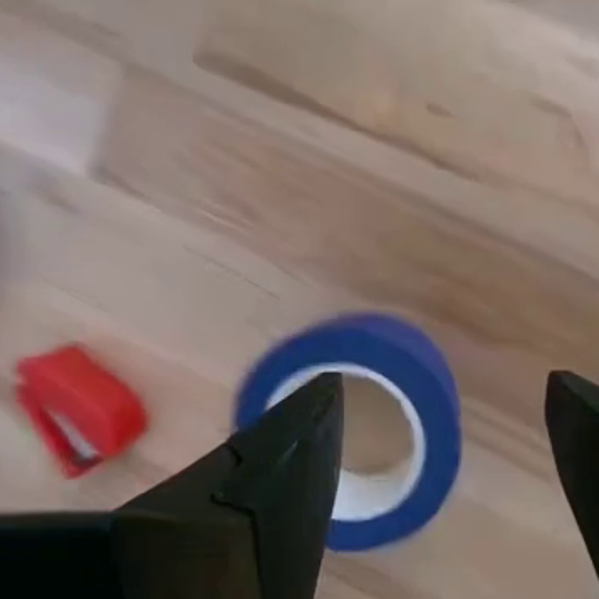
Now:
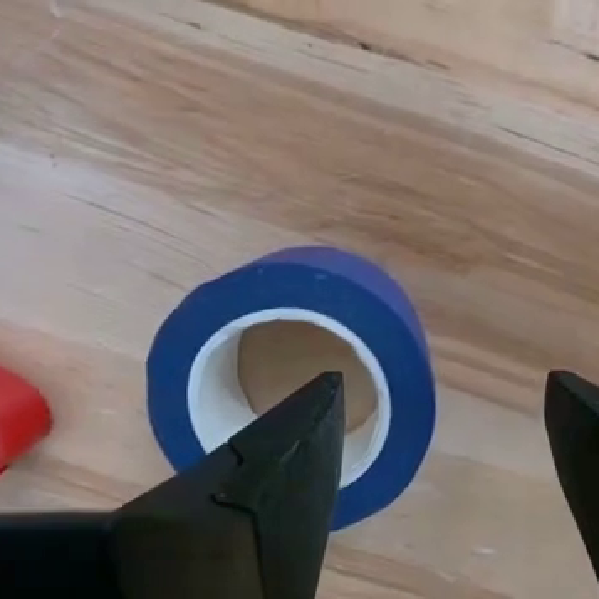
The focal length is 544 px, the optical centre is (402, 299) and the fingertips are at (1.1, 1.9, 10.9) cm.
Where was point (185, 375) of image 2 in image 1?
[261, 407]
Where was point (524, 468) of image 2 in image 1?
[529, 520]
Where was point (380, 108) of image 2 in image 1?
[448, 213]
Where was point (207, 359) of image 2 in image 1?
[283, 396]
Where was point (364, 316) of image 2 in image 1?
[412, 378]
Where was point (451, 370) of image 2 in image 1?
[477, 427]
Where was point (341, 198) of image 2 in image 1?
[406, 279]
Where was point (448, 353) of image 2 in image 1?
[476, 413]
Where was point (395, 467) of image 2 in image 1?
[421, 502]
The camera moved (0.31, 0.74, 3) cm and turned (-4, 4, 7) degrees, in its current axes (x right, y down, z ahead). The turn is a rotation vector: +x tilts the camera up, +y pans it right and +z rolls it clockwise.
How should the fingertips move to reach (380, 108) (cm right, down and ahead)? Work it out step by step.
Same point in image 1: (448, 213)
Lens distortion: small
Without the rotation = (448, 213) rotated by (4, -4, -7) degrees = (397, 171)
Shift in y = 171 − 108 = 63 px
Pixels from centre = 171 − 299 = -128 px
Depth = (focal length × move down − pixels from centre × move ahead) ÷ shift = (544 × 0.74 − (-128) × 3) ÷ 63 = (402.56 − (-384)) ÷ 63 = 786.56 ÷ 63 = 12.5 cm
Right of the camera = (x − centre x) × depth ÷ focal length = (380 − 402) × 12.5 ÷ 544 = -0.5 cm
Down from the camera = (y − centre y) × depth ÷ focal length = (108 − 299) × 12.5 ÷ 544 = -4.4 cm
Offset = (right, down, depth) − fingertips = (-0.5, -4.4, 12.5) − (1.1, 1.9, 10.9) = (-1.6, -6.3, 1.6) cm
Between the fingers? no
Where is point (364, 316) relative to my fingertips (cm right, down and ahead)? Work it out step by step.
Same point in image 1: (412, 378)
Lens distortion: small
Without the rotation = (412, 378) rotated by (4, -4, -7) degrees = (381, 340)
Shift in y = 340 − 316 = 24 px
Pixels from centre = 340 − 299 = 41 px
Depth = (focal length × move down − pixels from centre × move ahead) ÷ shift = (544 × 0.74 − 41 × 3) ÷ 24 = (402.56 − 123) ÷ 24 = 279.56 ÷ 24 = 11.6 cm
Right of the camera = (x − centre x) × depth ÷ focal length = (364 − 402) × 11.6 ÷ 544 = -0.8 cm
Down from the camera = (y − centre y) × depth ÷ focal length = (316 − 299) × 11.6 ÷ 544 = 0.4 cm
Offset = (right, down, depth) − fingertips = (-0.8, 0.4, 11.6) − (1.1, 1.9, 10.9) = (-1.9, -1.5, 0.7) cm
Between the fingers? maybe
